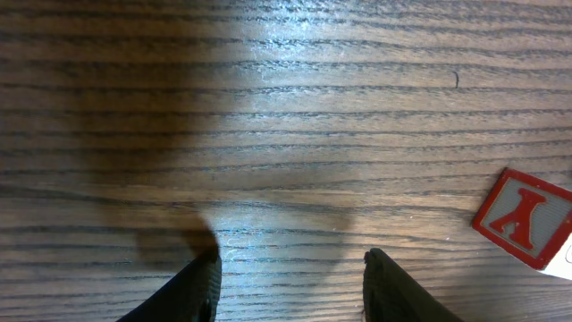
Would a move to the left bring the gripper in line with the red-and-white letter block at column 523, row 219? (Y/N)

N.

